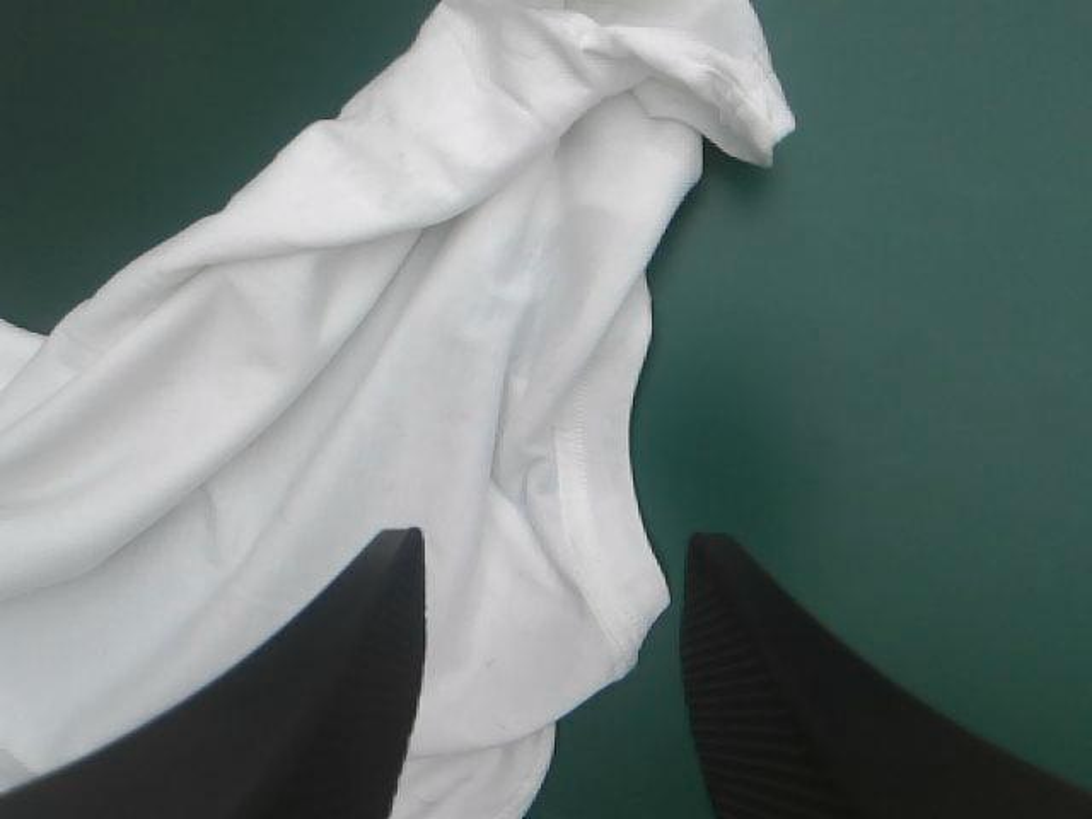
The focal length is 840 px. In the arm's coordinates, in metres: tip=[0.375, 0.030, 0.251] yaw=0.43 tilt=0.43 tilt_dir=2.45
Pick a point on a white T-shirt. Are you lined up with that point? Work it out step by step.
White T-shirt: at (400, 336)
Going straight down, the gripper lands at: (642, 478)
Error right in the picture ≈ -0.083 m
Error up in the picture ≈ 0.047 m
Picture right, in the arm's axes = (cos(yaw), sin(yaw)) = (cos(0.43), sin(0.43)) = (0.909, 0.417)
Picture up, in the arm's axes = (-sin(yaw), cos(yaw)) = (-0.417, 0.909)
Move = error right × picture right + error up × picture up = -0.083 × (0.909, 0.417) + 0.047 × (-0.417, 0.909) = (-0.095, 0.008) m
Target = tip + move = (0.375, 0.030) + (-0.095, 0.008) = (0.280, 0.038) m
Length of the move = √((-0.095)² + 0.008²) = 0.095 m
Lined up (within 0.02 m)? 0.095 ≥ 0.02, so no
